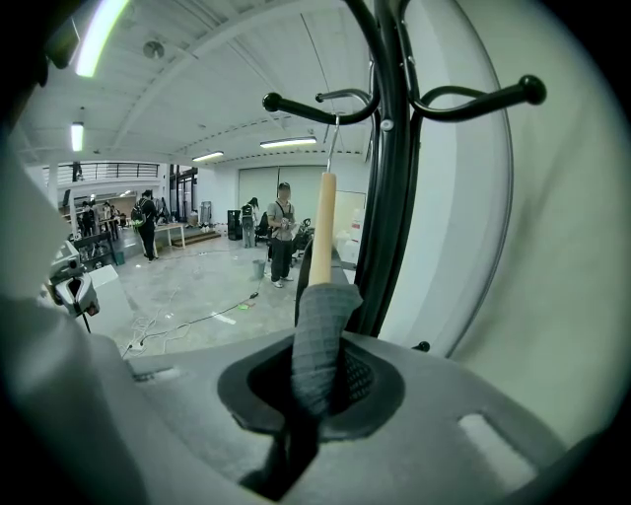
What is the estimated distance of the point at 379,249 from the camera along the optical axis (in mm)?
133

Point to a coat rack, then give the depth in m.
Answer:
(389,169), 0.112 m

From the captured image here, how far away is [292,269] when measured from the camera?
9.781 ft

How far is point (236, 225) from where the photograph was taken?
4.69 metres

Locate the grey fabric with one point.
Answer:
(317, 336)

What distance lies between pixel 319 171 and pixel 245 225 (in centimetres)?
262.8

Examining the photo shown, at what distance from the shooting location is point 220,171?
14.249 feet

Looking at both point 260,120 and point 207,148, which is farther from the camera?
point 207,148

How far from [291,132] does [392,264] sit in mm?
3637

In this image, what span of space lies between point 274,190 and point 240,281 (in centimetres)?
318.2

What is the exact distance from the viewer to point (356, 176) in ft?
12.10

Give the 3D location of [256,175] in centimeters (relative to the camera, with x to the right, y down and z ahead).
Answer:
(-195.9, -250.6, 433.0)

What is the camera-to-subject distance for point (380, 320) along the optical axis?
0.514 feet

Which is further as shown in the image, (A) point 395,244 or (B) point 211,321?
(B) point 211,321

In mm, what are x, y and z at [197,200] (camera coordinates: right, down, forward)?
(-4614, -1986, 4673)

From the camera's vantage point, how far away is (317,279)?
89 millimetres

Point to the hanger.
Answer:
(322,228)

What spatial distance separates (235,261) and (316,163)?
3.43m

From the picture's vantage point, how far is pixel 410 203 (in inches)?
4.75

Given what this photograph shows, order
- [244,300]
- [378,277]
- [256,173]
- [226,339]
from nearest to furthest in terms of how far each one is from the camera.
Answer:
[378,277], [226,339], [244,300], [256,173]
